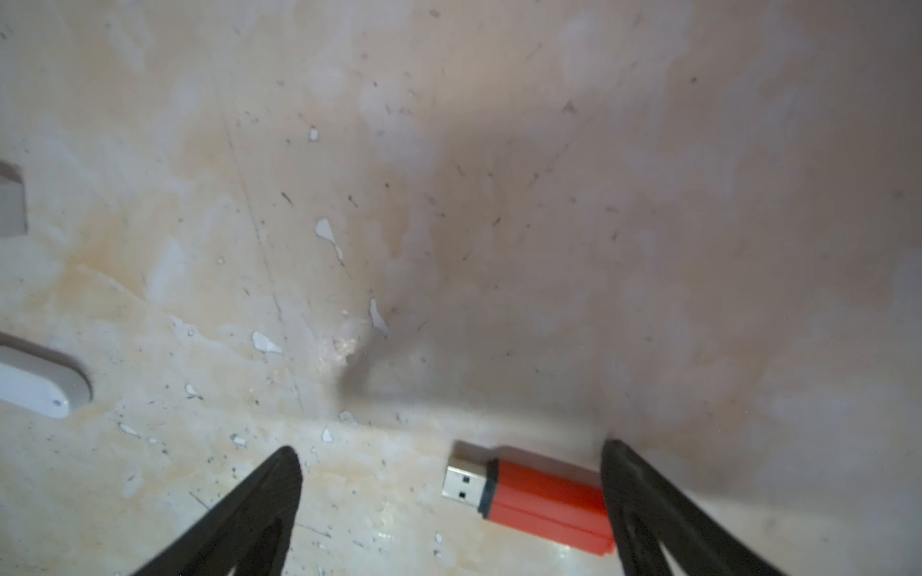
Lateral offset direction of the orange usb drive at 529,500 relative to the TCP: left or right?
Right.
